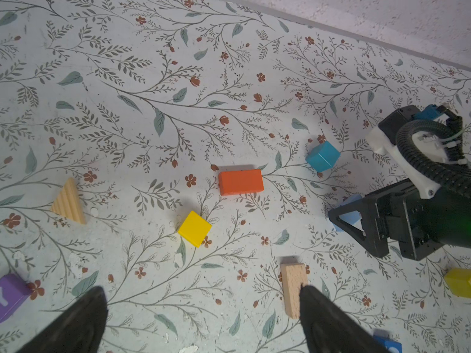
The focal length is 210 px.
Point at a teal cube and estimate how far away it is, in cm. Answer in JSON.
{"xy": [323, 156], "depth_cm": 30.6}
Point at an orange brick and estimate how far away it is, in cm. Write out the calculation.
Position in the image: (243, 181)
Opposite edges: (219, 183), (262, 180)
Size in pixels = sqrt((262 - 219)^2 + (183 - 180)^2) = 43 px
Actual size ≈ 6.3 cm
Distance from the camera = focal length * actual size / size in pixels = 210 * 6.3 / 43 = 30.8 cm
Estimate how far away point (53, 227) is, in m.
0.24
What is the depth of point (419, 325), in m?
0.31
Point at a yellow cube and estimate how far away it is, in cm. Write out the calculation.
Position in the image: (195, 229)
Opposite edges: (183, 221), (205, 236)
Size in pixels = sqrt((205 - 183)^2 + (236 - 221)^2) = 27 px
Actual size ≈ 3.0 cm
Distance from the camera = focal length * actual size / size in pixels = 210 * 3.0 / 27 = 23.3 cm
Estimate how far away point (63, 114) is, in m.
0.27
